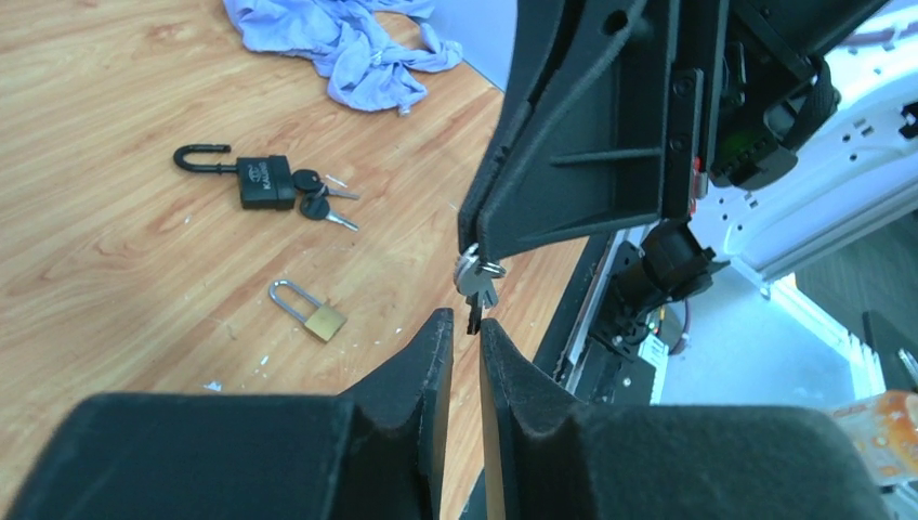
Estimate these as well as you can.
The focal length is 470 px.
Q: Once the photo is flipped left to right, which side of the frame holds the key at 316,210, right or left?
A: Right
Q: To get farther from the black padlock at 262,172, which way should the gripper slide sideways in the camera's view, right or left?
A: Right
